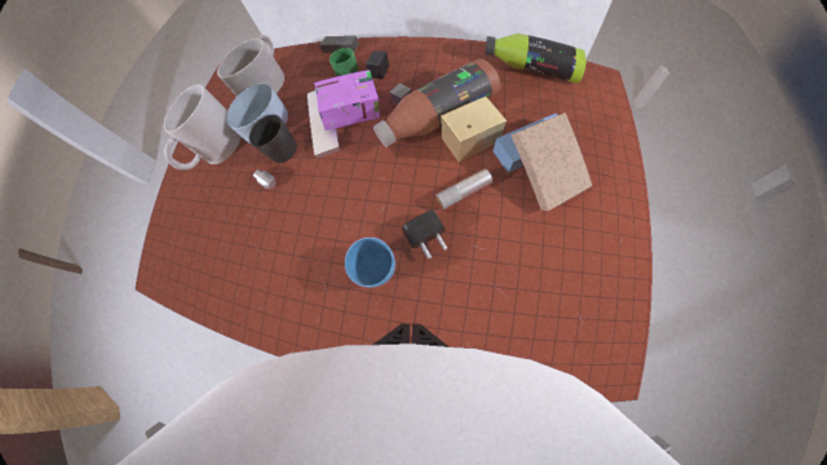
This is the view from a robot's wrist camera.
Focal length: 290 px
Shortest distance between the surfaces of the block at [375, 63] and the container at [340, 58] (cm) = 2.6 cm
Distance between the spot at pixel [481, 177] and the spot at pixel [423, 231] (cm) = 9.0 cm
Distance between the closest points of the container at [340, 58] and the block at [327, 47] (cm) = 2.6 cm
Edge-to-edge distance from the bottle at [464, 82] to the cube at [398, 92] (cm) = 1.5 cm
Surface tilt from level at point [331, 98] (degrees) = 8 deg
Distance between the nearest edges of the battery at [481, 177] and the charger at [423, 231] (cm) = 1.1 cm
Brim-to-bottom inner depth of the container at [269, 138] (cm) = 5.1 cm
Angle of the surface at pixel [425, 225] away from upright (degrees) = 89 deg
